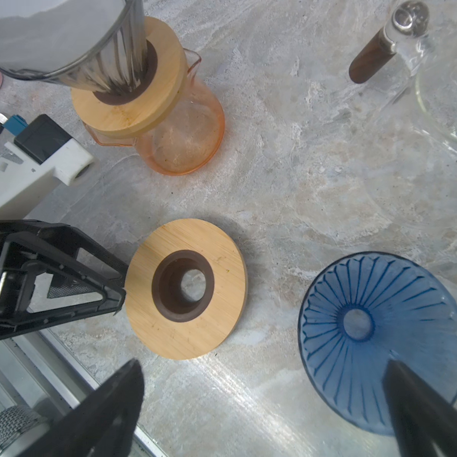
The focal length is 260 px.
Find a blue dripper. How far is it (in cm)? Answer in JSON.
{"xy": [412, 301], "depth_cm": 17.1}
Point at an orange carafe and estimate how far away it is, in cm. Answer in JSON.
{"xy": [187, 134], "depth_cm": 29.8}
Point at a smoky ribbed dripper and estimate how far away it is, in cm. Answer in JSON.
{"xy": [107, 59], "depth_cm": 15.3}
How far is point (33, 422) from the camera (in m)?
0.231
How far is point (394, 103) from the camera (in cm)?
26.4
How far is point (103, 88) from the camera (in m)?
0.183
